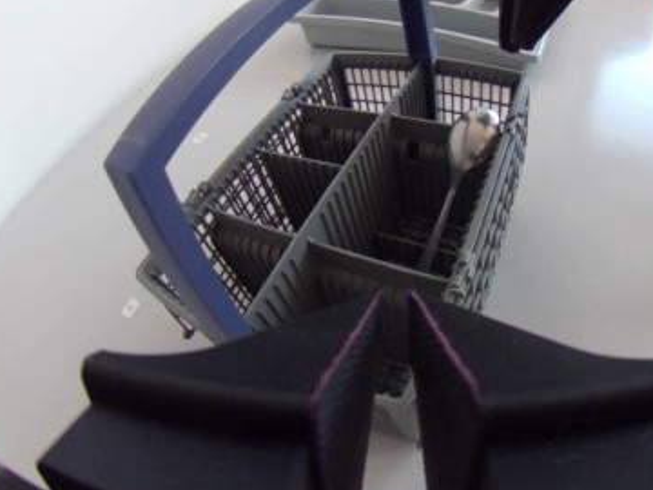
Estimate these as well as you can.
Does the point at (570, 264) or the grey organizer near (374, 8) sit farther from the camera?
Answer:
The grey organizer near (374, 8) is further.
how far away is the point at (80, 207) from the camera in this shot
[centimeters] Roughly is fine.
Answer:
The depth is 46 cm.
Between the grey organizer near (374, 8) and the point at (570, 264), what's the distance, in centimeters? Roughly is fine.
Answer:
It's about 46 cm.
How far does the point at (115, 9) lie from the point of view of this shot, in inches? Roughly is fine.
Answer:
Somewhere near 22 in.
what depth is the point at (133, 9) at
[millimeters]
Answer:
About 576 mm from the camera.
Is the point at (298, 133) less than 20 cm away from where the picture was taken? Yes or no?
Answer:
No.
